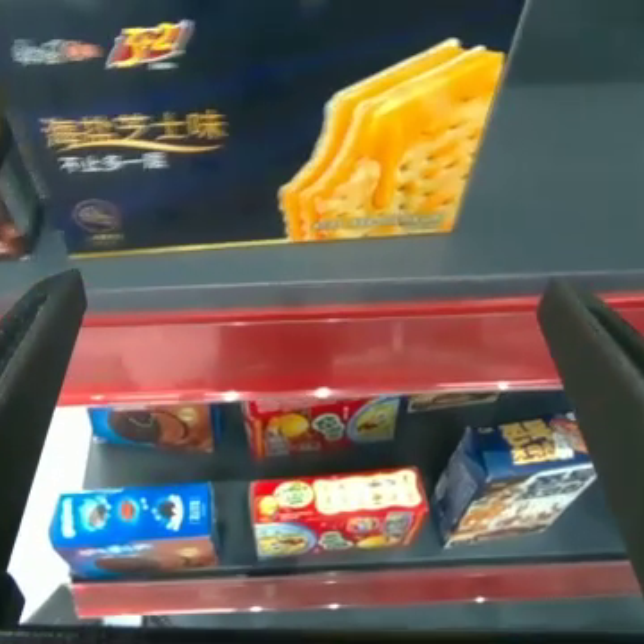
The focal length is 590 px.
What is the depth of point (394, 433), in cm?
57.0
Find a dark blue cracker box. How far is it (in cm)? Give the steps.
Position in the image: (127, 530)
Edges: (50, 537), (213, 526)
Size in pixels = √((213 − 50)² + (537 − 526)²) = 163 px
Actual size ≈ 12.9 cm
Distance from the camera = focal length × actual size / size in pixels = 590 × 12.9 / 163 = 46.7 cm
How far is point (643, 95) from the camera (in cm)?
28.4
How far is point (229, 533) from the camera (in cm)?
53.3
